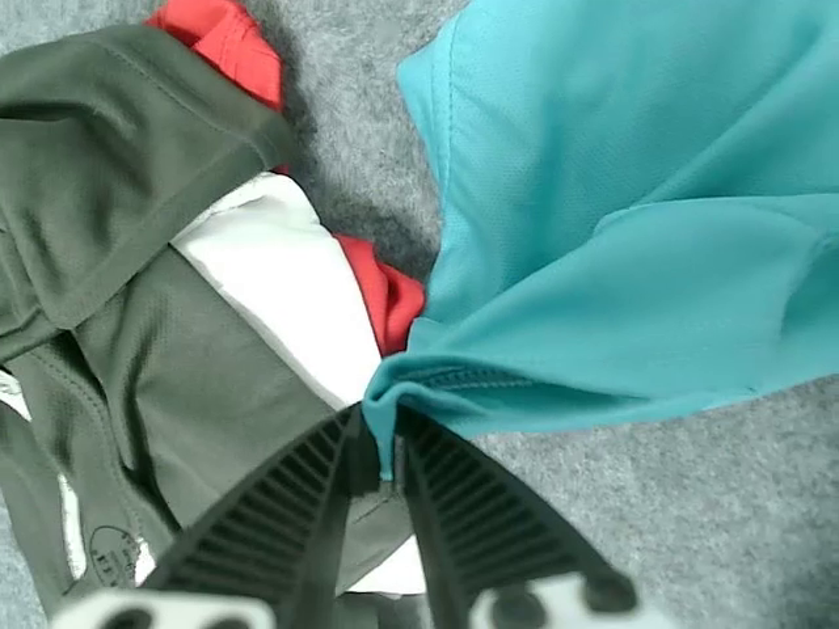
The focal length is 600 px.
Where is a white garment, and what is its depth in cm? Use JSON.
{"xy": [282, 294], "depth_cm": 16.7}
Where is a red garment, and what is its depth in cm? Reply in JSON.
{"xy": [222, 33], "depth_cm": 17.6}
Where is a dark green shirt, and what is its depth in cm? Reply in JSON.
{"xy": [118, 169], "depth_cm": 16.8}
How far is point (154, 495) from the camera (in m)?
0.185
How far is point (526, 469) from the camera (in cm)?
19.3
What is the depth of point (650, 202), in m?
0.149
